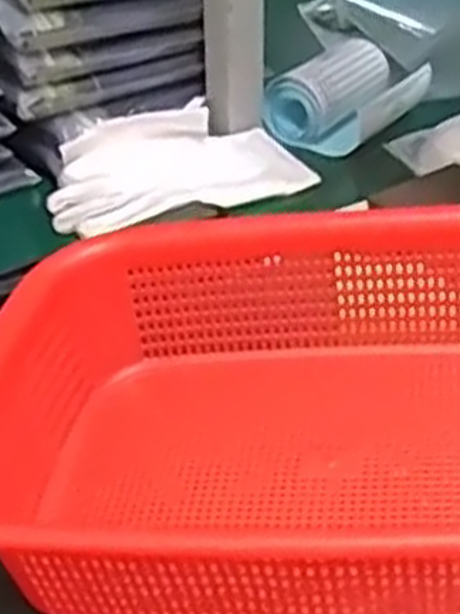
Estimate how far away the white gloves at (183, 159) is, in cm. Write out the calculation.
Edge pixels: (51, 226), (314, 171)
True span ≈ 17.8 cm
Apparent span = √((314 - 51)² + (226 - 171)²) = 269 px
Focal length ≈ 1020 px
Depth = focal length × true span / apparent span = 1020 × 17.8 / 269 = 67.5 cm
